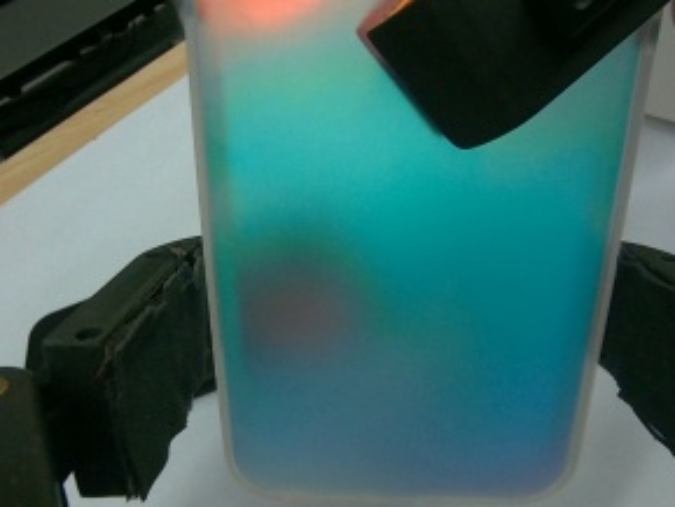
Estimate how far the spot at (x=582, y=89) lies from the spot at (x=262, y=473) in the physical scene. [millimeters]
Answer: Close to 84 millimeters.
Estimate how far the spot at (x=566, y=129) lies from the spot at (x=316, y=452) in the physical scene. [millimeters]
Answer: Close to 69 millimeters.
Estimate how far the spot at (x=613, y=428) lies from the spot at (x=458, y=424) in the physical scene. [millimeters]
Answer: Close to 124 millimeters.
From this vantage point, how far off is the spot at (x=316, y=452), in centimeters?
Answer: Depth: 9.3 centimeters.
